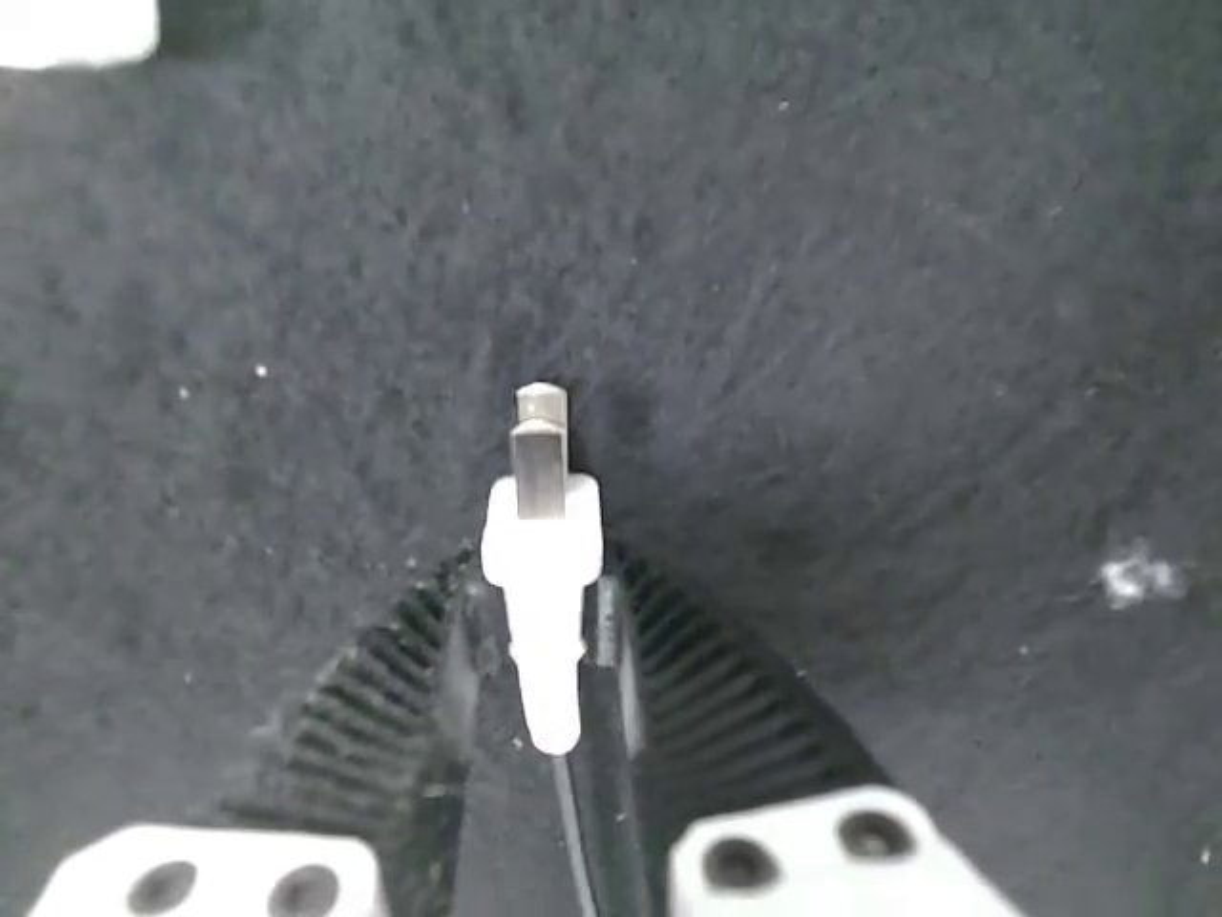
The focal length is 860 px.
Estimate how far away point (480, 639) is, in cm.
11.7
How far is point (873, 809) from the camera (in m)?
0.079
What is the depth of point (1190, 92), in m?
0.097
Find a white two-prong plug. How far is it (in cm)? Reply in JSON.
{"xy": [545, 501], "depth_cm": 11.2}
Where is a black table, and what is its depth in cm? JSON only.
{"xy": [917, 287], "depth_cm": 10.7}
